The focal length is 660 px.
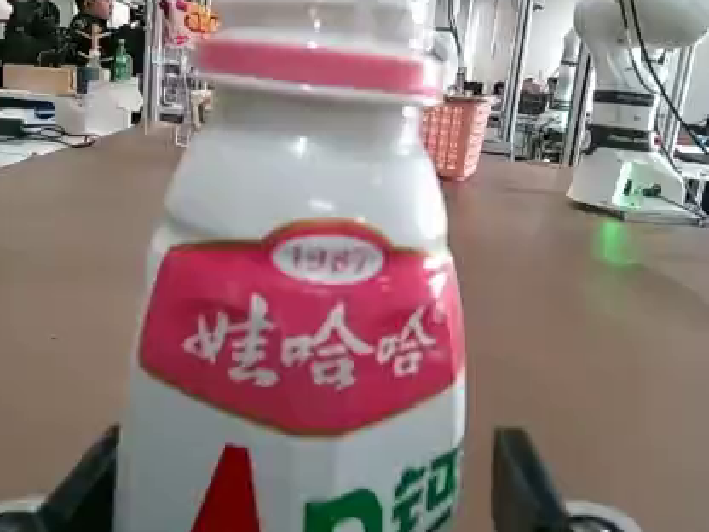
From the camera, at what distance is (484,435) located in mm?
368

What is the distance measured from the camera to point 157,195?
885 mm

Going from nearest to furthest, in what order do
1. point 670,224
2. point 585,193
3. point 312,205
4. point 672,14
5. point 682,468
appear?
point 312,205
point 682,468
point 672,14
point 670,224
point 585,193

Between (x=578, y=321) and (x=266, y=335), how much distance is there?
519 millimetres

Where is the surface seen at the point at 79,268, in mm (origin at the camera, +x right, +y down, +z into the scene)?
(-234, 2, 564)

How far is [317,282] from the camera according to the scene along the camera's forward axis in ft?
0.31

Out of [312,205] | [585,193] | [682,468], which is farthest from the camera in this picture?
[585,193]

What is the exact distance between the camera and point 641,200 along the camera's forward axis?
1146 mm

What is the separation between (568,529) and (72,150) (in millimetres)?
1240

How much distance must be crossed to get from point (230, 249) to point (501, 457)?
0.07 meters

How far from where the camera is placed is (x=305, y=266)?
94 millimetres

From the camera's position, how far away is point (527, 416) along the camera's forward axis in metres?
0.40

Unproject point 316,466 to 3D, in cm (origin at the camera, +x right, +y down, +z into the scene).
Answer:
(-0.6, 2.9, 9.7)

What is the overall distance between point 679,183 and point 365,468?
47.99 inches

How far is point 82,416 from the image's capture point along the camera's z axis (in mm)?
342

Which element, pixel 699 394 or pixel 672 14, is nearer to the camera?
pixel 699 394

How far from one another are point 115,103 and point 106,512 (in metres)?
1.64

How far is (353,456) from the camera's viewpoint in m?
0.10

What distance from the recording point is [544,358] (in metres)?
0.48

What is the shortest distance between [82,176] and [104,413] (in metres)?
0.70

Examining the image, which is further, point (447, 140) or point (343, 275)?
point (447, 140)

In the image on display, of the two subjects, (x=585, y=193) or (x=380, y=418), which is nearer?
(x=380, y=418)

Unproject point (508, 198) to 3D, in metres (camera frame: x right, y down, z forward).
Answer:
(0.274, -0.121, 1.171)
